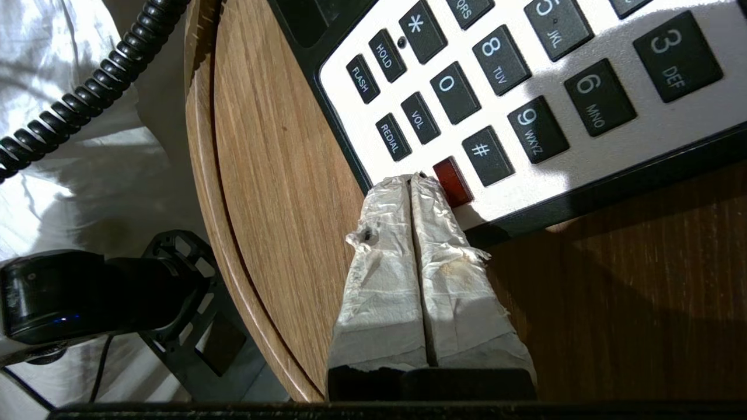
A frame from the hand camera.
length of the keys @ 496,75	0.6 in
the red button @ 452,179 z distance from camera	4.5 in
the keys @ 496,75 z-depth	3.8 in
